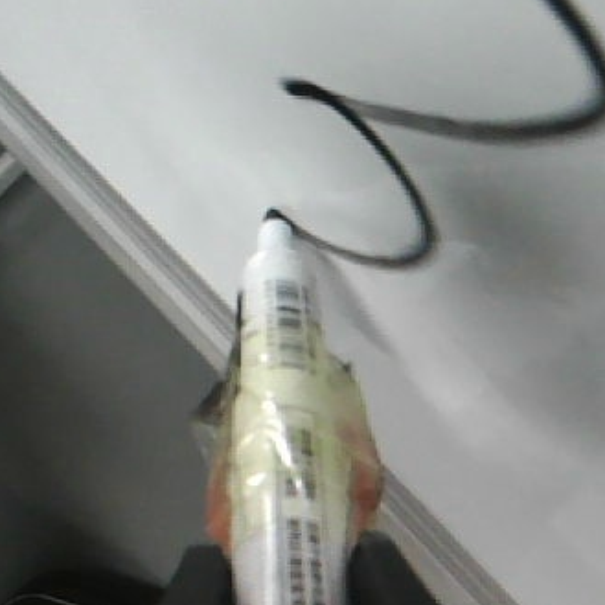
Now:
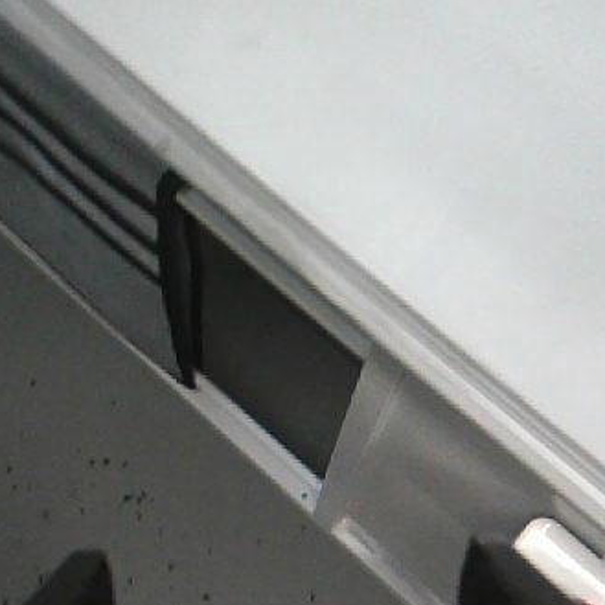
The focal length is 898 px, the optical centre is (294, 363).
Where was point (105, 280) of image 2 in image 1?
hidden
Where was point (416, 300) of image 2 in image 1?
out of view
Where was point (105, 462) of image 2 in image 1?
hidden
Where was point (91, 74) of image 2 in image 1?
hidden
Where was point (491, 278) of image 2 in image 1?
out of view
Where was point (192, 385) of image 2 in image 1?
hidden
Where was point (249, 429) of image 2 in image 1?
hidden
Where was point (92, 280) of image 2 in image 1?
hidden
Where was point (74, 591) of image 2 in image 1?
on the gripper
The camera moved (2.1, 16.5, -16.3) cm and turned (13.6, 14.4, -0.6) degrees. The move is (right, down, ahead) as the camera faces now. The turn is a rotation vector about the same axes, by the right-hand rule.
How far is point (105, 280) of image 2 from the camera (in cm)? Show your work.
Match in image 1: hidden, so can't triangulate
Estimated depth ≈ 64.1 cm
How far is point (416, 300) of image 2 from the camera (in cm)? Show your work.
Match in image 1: out of view, so can't triangulate
Estimated depth ≈ 32.0 cm
